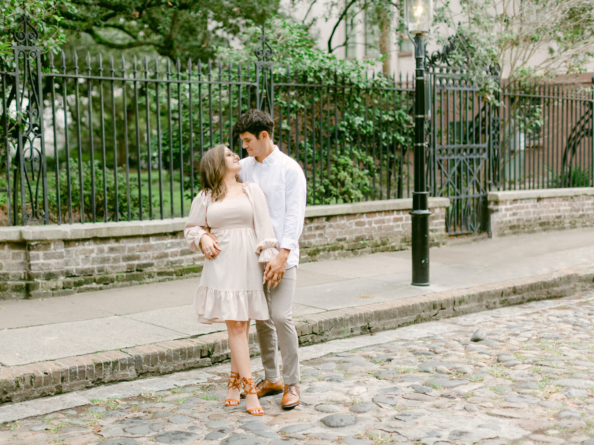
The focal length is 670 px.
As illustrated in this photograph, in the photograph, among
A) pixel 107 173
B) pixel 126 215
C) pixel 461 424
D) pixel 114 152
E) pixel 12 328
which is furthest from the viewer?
pixel 107 173

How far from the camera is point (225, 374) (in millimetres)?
5020

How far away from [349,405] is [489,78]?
8176 mm

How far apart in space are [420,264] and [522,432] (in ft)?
12.8

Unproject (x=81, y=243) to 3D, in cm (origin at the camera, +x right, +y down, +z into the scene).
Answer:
(-229, 22, 716)

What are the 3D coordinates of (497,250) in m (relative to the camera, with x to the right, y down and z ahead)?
(3.07, 0.43, 10.34)

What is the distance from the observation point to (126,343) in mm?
5162

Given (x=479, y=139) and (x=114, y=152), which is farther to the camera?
(x=479, y=139)

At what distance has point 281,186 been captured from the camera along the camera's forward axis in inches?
162

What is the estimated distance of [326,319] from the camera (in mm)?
5933

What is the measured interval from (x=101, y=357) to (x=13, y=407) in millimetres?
685

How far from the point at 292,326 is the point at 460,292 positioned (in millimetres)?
3440

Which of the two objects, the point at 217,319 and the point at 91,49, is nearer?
the point at 217,319

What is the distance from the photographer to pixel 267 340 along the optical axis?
4.33m

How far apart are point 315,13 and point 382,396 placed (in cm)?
2016

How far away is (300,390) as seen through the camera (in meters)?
4.54

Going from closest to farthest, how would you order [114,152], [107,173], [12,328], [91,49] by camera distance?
[12,328] < [114,152] < [107,173] < [91,49]

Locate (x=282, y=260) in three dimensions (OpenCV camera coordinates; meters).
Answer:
(-0.08, 0.23, 3.99)

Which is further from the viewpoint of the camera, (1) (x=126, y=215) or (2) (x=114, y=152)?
(1) (x=126, y=215)

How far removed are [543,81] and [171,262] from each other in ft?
32.7

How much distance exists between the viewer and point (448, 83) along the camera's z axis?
10668 millimetres

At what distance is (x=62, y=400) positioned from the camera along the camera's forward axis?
4401 mm

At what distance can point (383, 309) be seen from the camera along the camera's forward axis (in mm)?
6354
